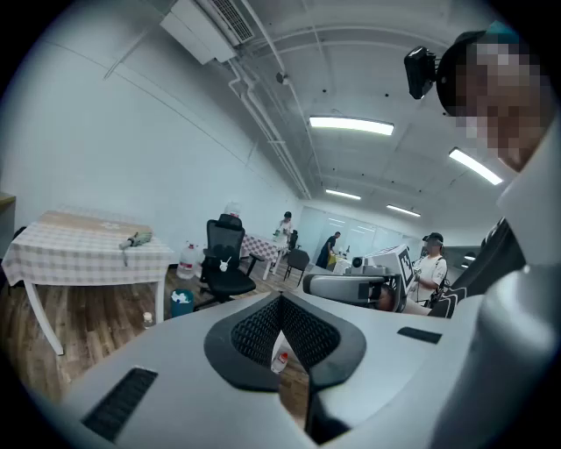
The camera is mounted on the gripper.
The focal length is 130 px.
Prompt: Estimate, in the real 3D scene, the distance from pixel (231, 180) to pixel (365, 228). Reply in plain English.
Response: Around 4.97 m.

Prompt: Tell me the distance between the camera and pixel (365, 228). Reply in plain English.
Response: I'd estimate 4.71 m.

Prompt: Out of pixel (248, 250) and pixel (213, 242), which is closer in? Reply in plain English.
Response: Going with pixel (213, 242).

Prompt: As seen in the photo, which lies farther from the camera: pixel (245, 143) or pixel (305, 191)? Reply in plain English.
Response: The farther one is pixel (305, 191).

Prompt: Under 1 m from the camera, pixel (231, 180)?
Response: no

Prompt: Find out if pixel (379, 167) is farther than 6 m from the camera
Response: no

